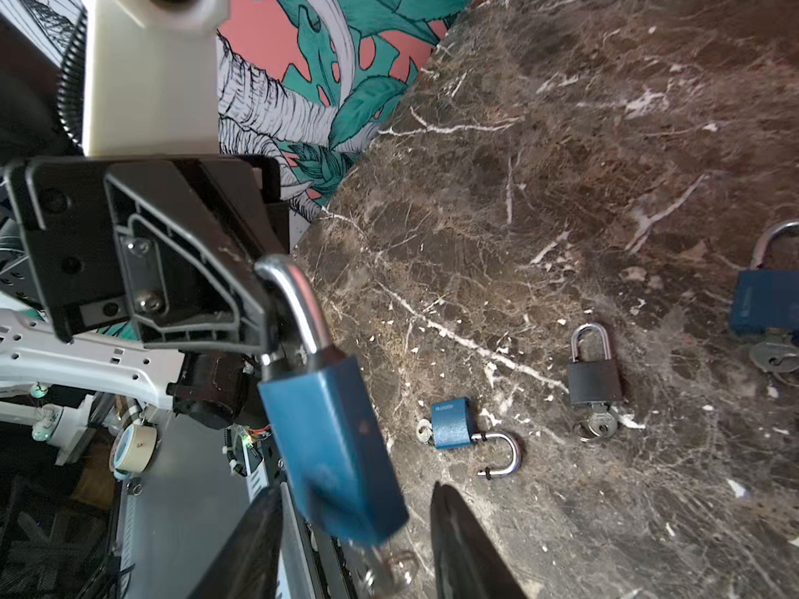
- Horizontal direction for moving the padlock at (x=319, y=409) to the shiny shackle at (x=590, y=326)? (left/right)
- right
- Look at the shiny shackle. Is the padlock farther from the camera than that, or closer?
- closer
